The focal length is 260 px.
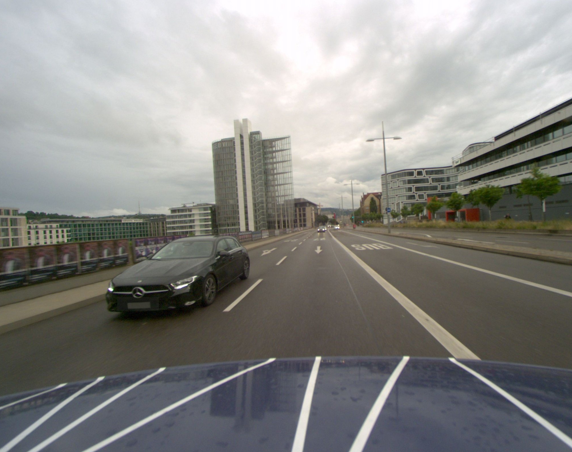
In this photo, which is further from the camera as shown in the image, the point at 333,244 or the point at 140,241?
the point at 333,244

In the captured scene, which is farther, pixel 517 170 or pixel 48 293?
pixel 517 170

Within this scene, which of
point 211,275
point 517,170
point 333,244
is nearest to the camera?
point 211,275

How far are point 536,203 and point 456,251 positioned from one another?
170 feet

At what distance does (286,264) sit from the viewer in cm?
1161

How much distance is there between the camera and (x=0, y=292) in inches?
247

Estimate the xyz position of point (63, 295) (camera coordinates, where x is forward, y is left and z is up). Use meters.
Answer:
(7.55, 5.65, -1.78)

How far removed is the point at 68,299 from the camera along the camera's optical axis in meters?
6.99

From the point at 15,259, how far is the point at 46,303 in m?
1.15

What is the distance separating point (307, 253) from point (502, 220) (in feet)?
83.7

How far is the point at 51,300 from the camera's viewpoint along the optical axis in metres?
7.08

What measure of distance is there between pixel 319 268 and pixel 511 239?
15676 mm

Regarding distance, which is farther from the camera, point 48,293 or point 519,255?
point 519,255

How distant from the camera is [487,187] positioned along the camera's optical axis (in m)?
30.3

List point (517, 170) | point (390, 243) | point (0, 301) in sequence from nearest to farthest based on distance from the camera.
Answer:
1. point (0, 301)
2. point (390, 243)
3. point (517, 170)

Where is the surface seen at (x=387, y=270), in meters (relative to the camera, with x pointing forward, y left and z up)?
(7.85, -3.27, -1.41)

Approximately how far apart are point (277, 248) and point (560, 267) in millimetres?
16154

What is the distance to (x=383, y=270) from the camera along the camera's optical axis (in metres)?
7.91

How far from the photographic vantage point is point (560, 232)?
59.9ft

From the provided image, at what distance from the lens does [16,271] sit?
656 centimetres

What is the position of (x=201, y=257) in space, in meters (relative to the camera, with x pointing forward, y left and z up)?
(8.23, 2.44, -0.94)

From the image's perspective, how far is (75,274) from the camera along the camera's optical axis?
308 inches

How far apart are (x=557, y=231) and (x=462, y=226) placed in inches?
607
